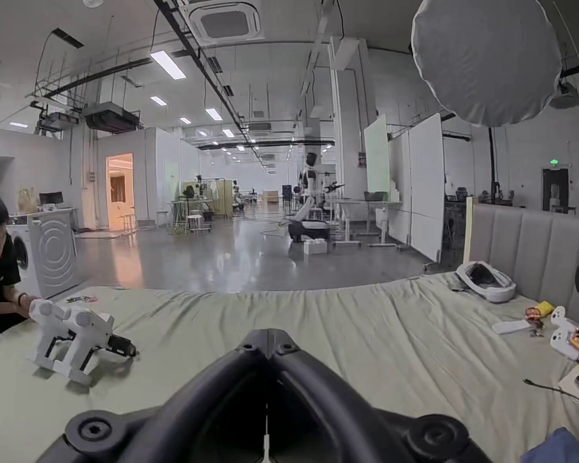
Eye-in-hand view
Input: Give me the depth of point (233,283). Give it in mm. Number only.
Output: 2568
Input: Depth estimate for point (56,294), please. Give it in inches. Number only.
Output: 63.9
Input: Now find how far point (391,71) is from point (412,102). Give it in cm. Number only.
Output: 107.8
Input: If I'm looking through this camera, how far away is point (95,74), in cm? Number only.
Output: 340.2
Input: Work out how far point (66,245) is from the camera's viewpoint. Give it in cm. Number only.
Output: 180.4
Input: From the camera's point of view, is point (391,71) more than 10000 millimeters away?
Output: No
